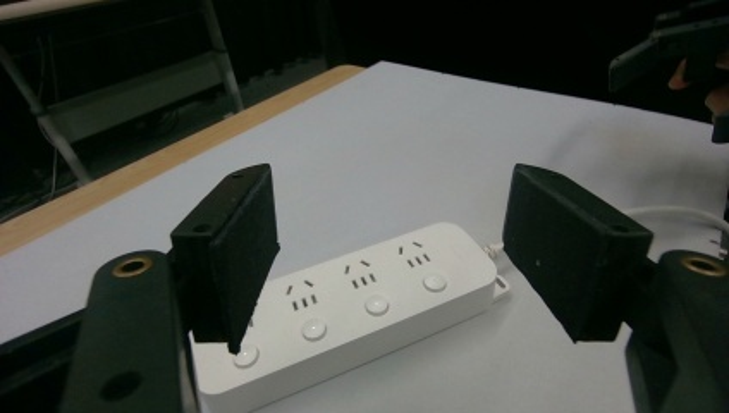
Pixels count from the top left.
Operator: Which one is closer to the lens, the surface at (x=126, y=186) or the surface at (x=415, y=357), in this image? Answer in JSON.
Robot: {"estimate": "surface at (x=415, y=357)"}
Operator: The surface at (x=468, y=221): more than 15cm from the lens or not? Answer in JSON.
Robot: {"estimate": true}
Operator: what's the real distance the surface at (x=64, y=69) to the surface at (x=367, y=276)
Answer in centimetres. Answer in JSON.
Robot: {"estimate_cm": 179.1}
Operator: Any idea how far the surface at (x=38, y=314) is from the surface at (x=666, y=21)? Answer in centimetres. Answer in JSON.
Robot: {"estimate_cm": 55.7}
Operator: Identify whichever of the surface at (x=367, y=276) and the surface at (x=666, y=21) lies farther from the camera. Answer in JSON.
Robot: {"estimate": "surface at (x=666, y=21)"}
